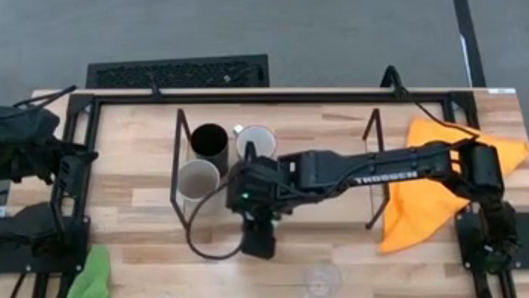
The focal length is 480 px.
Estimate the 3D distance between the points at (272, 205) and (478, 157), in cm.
33.3
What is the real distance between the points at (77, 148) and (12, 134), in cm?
19.7
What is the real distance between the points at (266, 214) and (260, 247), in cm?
5.9
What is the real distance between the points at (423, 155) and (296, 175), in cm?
18.8
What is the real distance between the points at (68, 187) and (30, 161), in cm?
7.0
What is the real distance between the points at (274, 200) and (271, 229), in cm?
9.0
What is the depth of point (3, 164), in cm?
69.3
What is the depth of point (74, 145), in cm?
82.6
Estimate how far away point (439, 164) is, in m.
0.669
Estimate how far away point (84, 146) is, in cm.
84.2
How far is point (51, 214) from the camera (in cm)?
92.6
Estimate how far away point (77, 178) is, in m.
0.723
